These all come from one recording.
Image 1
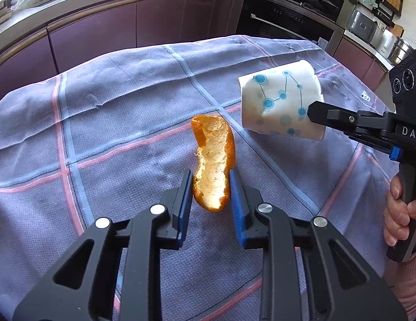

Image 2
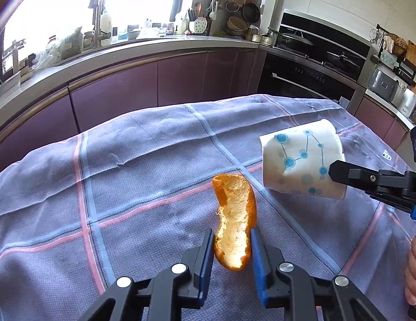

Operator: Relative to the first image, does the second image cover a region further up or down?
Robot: up
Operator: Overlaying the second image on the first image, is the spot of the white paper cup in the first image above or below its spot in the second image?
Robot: above
